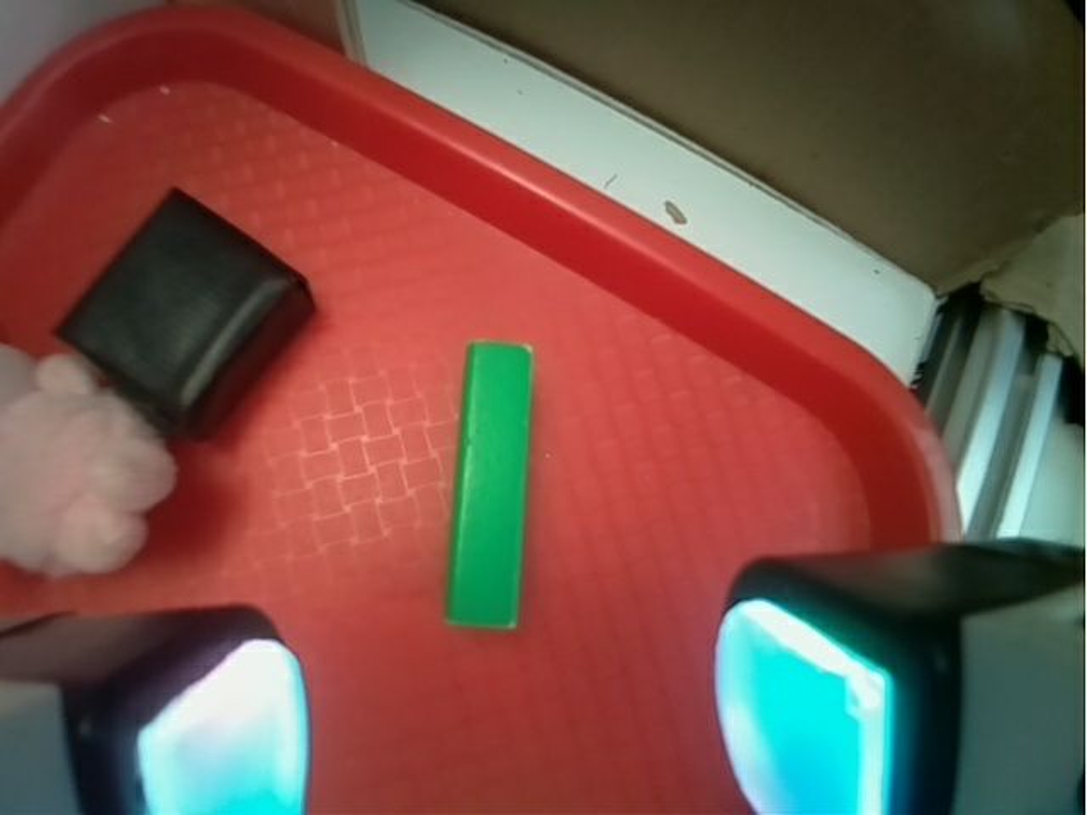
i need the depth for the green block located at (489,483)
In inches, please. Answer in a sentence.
Seen from the camera, the green block located at (489,483) lies at a depth of 5in.
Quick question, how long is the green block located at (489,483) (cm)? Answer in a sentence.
The object referred to as the green block located at (489,483) is roughly 6cm long.
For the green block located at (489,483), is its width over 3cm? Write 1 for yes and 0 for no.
0
